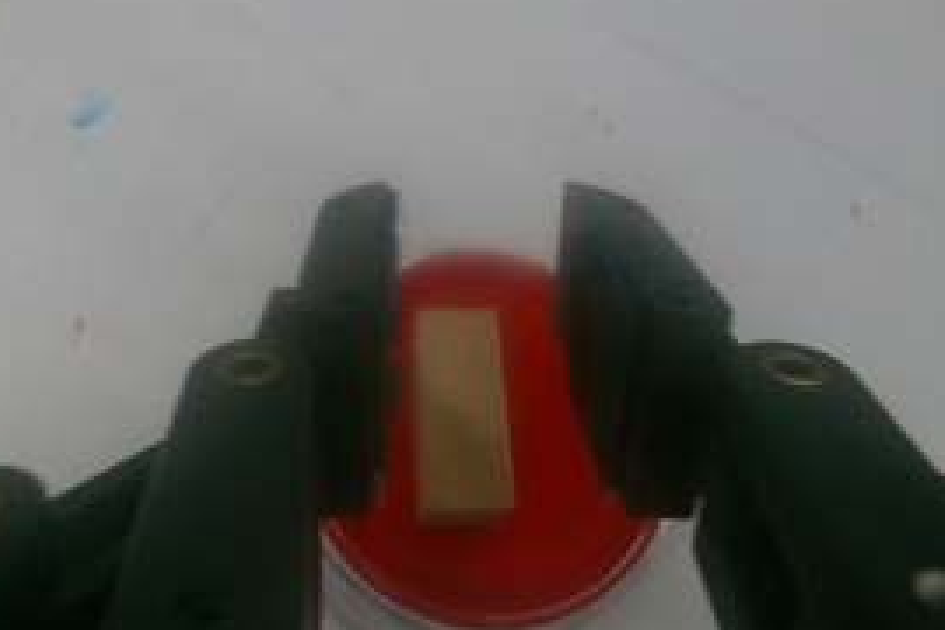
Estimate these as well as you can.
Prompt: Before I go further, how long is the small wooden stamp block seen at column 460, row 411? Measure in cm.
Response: 3.6

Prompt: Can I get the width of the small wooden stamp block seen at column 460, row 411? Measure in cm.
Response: 1.6

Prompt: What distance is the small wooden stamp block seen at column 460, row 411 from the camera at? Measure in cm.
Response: 12.9

